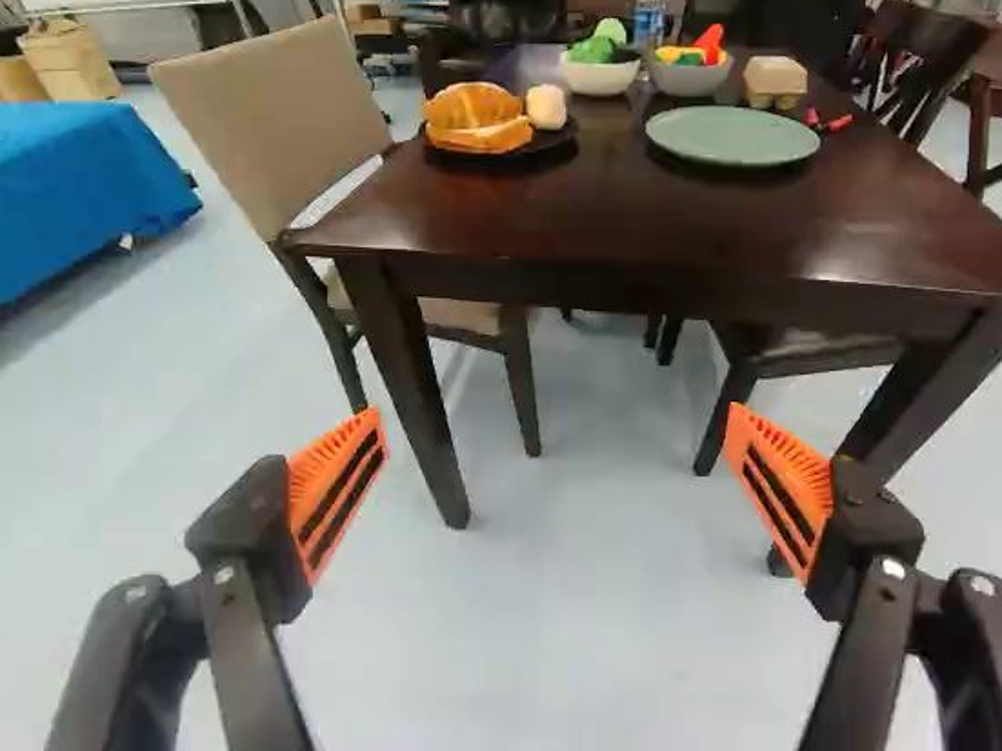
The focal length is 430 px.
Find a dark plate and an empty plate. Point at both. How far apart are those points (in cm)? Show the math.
Dark plate: at (553, 144), depth ≈ 63.4 cm
Empty plate: at (733, 137), depth ≈ 67.5 cm
Difference across the image ≈ 28.3 cm
Depth difference = 67.5 − 63.4 = 4.1 cm
Straight-line distance = √(difference across the image² + depth difference²) = √(28.3² + 4.1²) = 28.6 cm
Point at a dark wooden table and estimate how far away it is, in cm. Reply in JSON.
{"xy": [686, 235], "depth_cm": 46.8}
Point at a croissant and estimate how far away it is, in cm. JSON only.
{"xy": [471, 106], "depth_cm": 59.2}
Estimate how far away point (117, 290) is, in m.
1.57
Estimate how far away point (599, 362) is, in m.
1.26
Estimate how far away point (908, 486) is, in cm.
98.0
